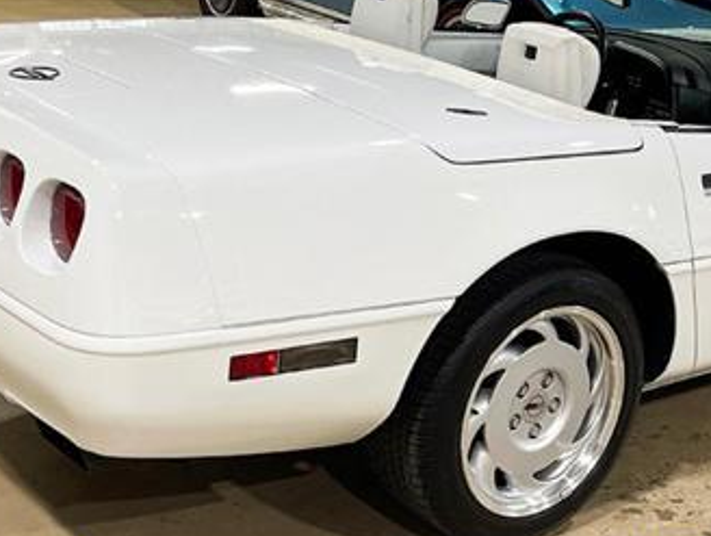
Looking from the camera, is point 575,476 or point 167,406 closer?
point 167,406

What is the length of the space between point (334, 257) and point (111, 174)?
395 millimetres

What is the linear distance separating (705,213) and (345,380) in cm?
93

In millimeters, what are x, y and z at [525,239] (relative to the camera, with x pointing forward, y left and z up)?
(2385, -325, 53)

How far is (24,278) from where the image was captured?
217 cm

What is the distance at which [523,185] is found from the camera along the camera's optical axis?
93.9 inches

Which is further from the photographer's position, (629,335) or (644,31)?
(644,31)

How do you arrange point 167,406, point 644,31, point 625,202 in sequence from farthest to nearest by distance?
point 644,31 > point 625,202 > point 167,406

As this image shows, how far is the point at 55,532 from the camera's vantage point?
8.88 feet

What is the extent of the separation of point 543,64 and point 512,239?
630 mm

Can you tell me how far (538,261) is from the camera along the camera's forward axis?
247 cm

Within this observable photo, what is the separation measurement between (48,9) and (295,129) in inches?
273

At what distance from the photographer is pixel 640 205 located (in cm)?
254

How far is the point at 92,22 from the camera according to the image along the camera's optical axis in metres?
3.25

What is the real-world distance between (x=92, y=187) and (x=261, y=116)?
44cm

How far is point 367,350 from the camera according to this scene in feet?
7.36

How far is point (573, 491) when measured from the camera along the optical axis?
271cm

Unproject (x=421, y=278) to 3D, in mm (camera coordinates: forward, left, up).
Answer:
(2265, -119, -19)

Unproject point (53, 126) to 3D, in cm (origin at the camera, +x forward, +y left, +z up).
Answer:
(226, 53, 25)

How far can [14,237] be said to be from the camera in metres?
2.19

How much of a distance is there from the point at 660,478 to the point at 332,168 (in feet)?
4.22

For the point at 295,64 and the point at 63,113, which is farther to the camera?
the point at 295,64

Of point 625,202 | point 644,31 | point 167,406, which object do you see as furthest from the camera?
point 644,31
